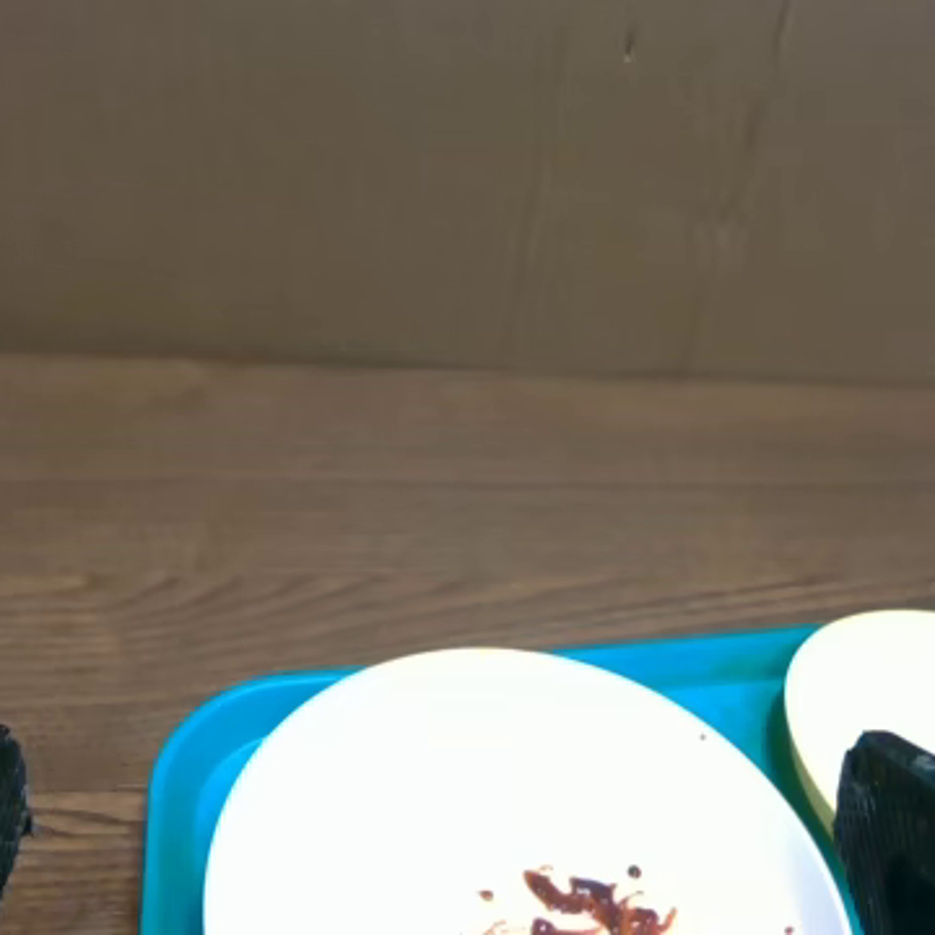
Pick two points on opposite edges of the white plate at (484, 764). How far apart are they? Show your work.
Actual size ≈ 17.9 cm
Edge pixels: (232, 792), (775, 792)
Apparent size = 775 − 232 = 543 px
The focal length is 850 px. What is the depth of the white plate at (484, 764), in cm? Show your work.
Distance from the camera = focal length × actual size / apparent size = 850 × 17.9 / 543 = 28.0 cm
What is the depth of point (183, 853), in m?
0.260
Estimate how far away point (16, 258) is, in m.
0.544
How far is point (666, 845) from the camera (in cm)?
28.0
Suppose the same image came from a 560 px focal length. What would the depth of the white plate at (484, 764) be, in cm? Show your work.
Distance from the camera = focal length × actual size / apparent size = 560 × 17.9 / 543 = 18.5 cm
